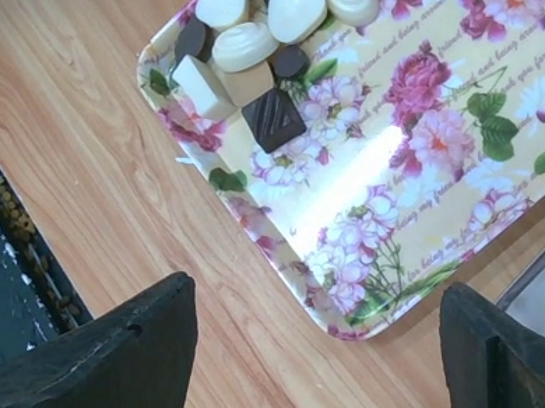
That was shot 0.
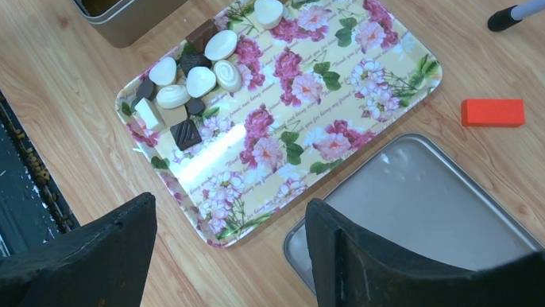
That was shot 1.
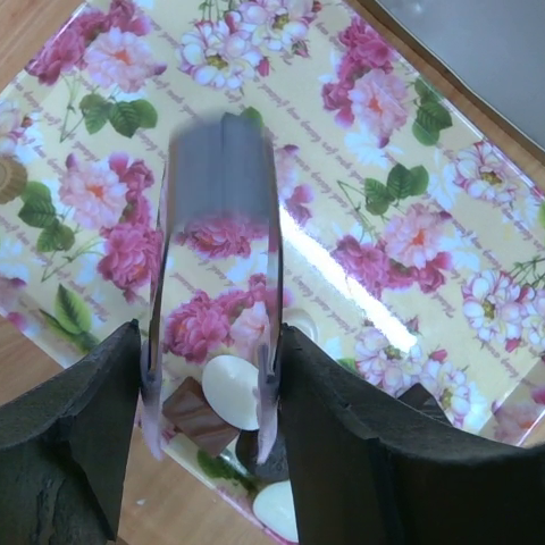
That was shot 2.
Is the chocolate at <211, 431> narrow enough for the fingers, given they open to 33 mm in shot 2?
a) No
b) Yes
b
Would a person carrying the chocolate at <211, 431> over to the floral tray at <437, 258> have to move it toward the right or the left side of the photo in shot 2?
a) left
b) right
b
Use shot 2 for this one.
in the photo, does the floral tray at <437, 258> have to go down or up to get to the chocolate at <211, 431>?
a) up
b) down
b
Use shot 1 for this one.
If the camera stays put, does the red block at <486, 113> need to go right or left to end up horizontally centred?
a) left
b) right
a
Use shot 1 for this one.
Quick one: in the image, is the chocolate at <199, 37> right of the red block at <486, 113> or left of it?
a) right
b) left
b
